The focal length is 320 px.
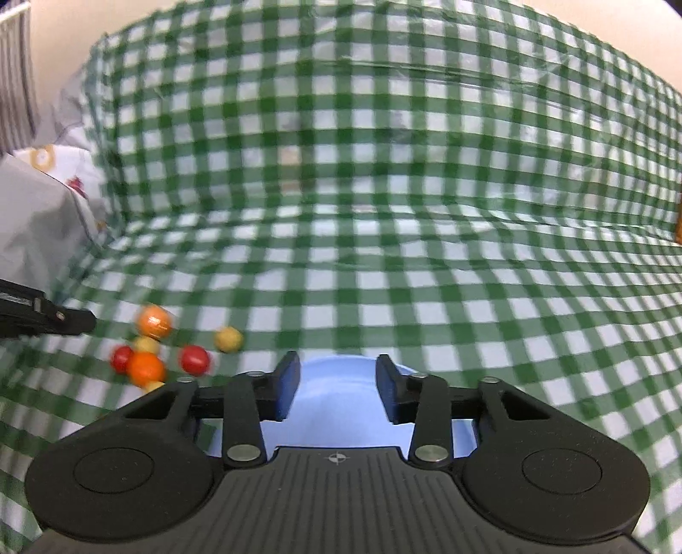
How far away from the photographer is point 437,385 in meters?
0.087

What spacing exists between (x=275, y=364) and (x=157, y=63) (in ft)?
1.797

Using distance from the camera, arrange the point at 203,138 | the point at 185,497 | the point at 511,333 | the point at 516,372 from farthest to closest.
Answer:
1. the point at 203,138
2. the point at 511,333
3. the point at 516,372
4. the point at 185,497

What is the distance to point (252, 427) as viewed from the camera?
0.066 meters

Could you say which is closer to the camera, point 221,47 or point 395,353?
point 395,353

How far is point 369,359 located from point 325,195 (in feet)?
1.124

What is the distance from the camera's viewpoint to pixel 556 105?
420mm

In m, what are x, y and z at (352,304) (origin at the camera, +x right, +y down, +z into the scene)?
(0.015, 0.022, 0.355)

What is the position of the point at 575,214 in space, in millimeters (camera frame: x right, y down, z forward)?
(485, -143, 509)

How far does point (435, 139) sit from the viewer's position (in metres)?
0.475

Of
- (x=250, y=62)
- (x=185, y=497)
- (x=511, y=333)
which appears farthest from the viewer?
(x=250, y=62)

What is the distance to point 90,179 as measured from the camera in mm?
421

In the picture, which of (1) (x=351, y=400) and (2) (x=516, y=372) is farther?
(2) (x=516, y=372)

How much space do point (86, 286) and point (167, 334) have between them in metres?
0.193

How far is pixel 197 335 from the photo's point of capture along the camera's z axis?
32.6 cm

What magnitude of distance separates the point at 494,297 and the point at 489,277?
0.036 m

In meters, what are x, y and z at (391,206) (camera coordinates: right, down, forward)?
(0.089, -0.131, 0.519)

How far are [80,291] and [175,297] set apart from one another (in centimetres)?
17.3

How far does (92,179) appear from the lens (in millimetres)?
424

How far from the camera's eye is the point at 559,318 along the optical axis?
12.81 inches

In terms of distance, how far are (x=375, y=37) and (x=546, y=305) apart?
18.65 inches

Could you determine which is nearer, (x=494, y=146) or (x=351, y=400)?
(x=351, y=400)

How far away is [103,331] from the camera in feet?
1.023
